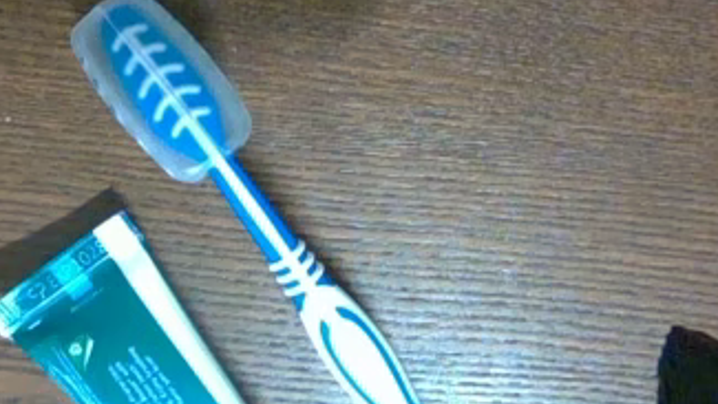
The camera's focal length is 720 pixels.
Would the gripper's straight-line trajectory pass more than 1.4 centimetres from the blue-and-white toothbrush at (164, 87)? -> yes
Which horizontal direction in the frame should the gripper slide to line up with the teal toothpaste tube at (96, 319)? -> left
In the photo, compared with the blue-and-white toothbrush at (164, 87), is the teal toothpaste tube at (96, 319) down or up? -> down
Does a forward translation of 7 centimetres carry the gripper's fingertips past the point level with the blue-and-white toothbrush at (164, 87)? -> yes
